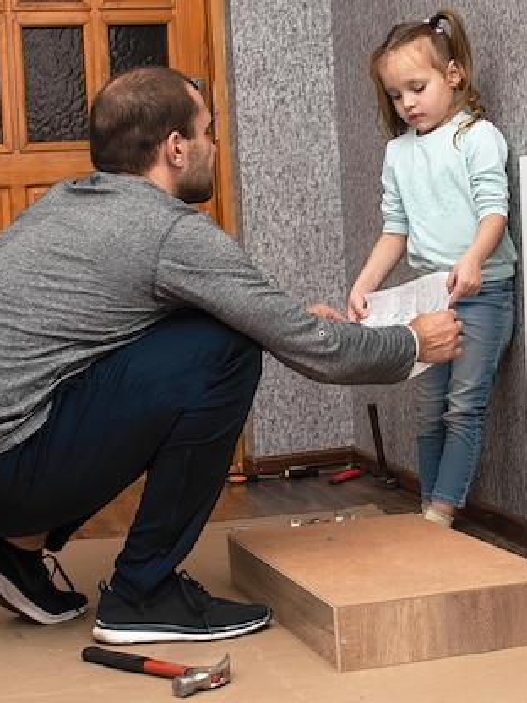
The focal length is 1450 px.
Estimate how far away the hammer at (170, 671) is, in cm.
205.1
